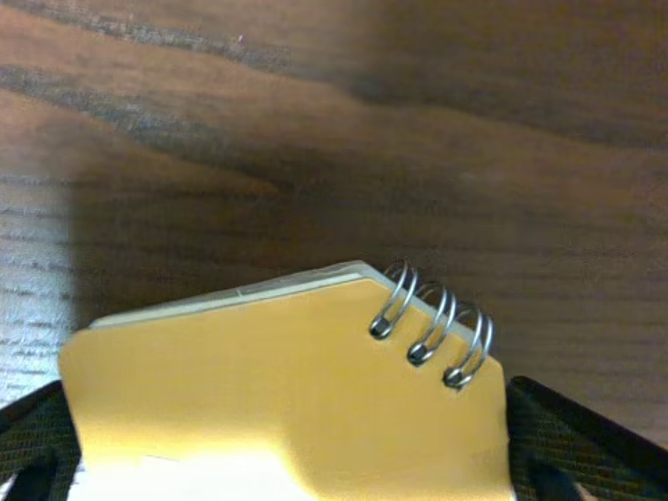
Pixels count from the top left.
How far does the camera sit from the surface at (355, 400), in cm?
It's 8.2 cm away.
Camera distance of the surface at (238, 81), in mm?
Looks like 88 mm.
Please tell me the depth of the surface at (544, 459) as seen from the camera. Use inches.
3.1 in, roughly.
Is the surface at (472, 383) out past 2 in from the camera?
Yes.
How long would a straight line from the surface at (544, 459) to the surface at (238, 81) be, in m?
Roughly 0.088 m in a straight line.
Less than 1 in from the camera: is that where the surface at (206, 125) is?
No.
